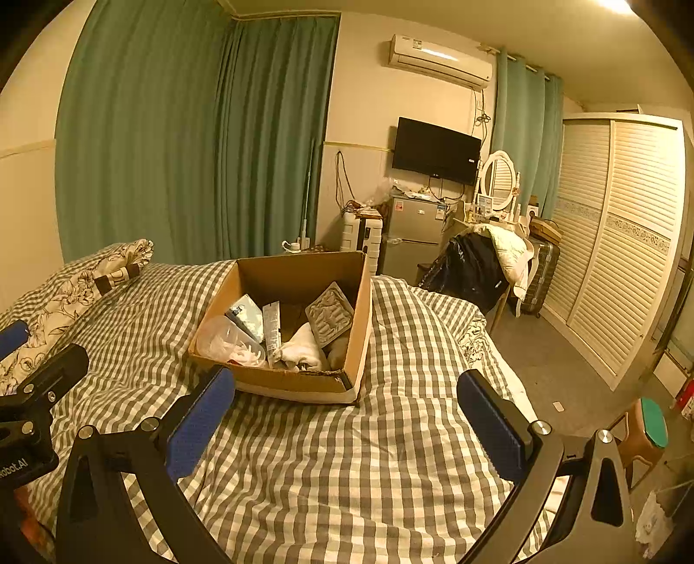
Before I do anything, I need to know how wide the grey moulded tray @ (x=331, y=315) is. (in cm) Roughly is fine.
7cm or so.

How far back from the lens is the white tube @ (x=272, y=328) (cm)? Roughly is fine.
38cm from the camera.

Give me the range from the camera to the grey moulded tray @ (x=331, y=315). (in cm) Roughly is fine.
Approximately 36cm.

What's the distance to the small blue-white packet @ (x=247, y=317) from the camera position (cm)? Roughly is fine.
Roughly 38cm from the viewpoint.

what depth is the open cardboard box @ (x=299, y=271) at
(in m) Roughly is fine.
Estimated at 0.40m.

